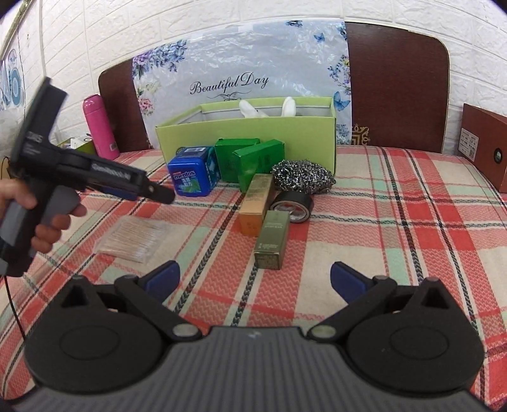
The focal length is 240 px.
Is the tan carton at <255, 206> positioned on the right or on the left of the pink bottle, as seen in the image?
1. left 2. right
2
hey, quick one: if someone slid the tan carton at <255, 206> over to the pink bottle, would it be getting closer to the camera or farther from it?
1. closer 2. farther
2
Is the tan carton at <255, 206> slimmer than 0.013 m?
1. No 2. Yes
1
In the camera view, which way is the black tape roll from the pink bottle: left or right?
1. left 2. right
2
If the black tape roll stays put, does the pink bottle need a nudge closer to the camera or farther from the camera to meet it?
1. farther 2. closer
2
